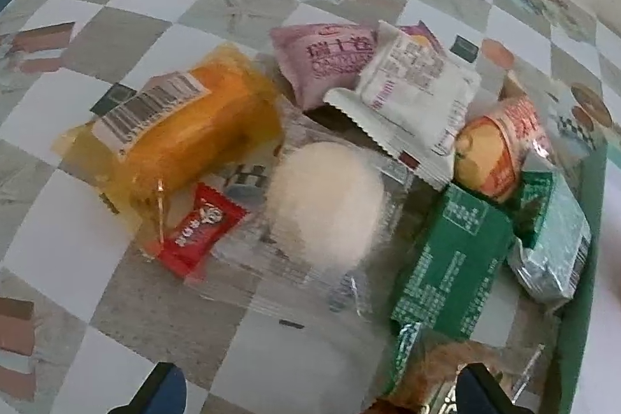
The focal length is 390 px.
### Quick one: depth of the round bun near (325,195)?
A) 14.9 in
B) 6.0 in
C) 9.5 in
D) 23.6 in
B) 6.0 in

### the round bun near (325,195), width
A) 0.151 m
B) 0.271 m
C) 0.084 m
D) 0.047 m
D) 0.047 m

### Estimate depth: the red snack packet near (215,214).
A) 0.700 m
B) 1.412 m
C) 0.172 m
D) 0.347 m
C) 0.172 m

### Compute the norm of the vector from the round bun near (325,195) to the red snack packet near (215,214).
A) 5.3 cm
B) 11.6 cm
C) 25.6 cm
A) 5.3 cm

